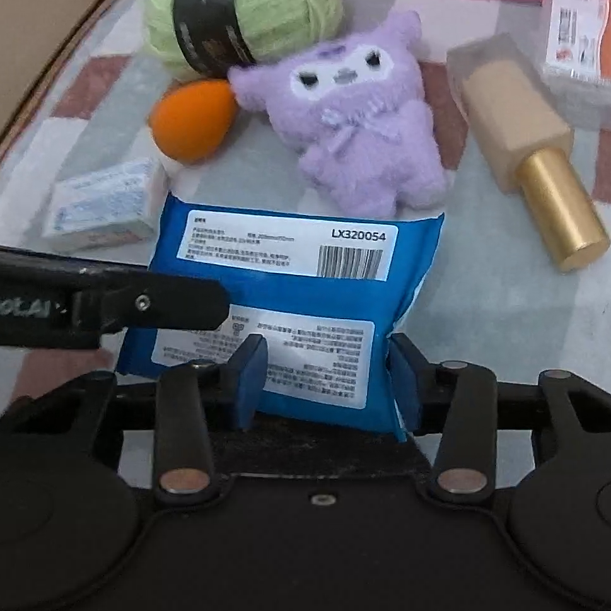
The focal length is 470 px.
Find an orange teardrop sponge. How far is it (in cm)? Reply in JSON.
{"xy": [193, 118], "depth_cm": 23.3}
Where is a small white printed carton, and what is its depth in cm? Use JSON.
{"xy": [101, 207], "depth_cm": 23.9}
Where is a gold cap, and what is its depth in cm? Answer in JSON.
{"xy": [564, 210], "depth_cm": 16.1}
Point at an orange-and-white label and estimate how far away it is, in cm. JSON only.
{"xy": [593, 55], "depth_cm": 17.6}
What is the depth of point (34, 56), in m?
0.372
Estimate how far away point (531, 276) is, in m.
0.176
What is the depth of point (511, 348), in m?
0.166
